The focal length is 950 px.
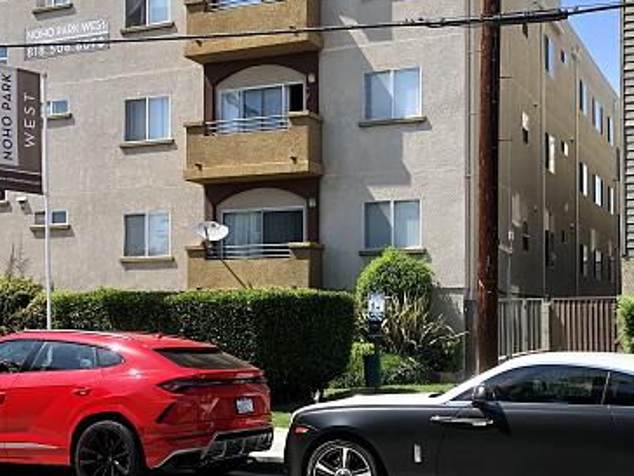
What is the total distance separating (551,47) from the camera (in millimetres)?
29490

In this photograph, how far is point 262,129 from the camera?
80.2 ft

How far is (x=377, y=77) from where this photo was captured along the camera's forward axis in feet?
76.5

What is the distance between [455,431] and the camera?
7559mm

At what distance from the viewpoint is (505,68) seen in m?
24.0

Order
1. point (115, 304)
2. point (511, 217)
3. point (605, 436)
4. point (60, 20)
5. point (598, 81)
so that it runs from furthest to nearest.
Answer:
point (598, 81) > point (60, 20) > point (511, 217) > point (115, 304) > point (605, 436)

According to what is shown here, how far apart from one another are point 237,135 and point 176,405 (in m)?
15.9

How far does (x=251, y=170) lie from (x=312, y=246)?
8.13 feet

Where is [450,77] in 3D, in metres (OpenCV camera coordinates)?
(3.11, -3.73, 22.32)

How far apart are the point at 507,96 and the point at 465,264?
4.99 meters

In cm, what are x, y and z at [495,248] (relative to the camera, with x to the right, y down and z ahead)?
(228, 13, 1210)

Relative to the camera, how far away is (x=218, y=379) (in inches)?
365

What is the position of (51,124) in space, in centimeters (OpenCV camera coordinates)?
(-755, -321, 2794)

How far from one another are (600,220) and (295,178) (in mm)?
17138

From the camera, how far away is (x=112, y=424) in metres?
8.98

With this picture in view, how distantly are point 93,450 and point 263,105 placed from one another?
16.5m

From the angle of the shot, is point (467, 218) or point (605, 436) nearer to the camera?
point (605, 436)

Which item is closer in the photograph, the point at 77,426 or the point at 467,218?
the point at 77,426

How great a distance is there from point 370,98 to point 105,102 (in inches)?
319

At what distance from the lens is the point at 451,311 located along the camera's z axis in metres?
21.8

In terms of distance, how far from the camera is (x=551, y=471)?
7136 millimetres

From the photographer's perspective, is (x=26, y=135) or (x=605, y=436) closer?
(x=605, y=436)

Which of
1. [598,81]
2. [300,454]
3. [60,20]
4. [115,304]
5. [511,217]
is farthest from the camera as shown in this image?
[598,81]
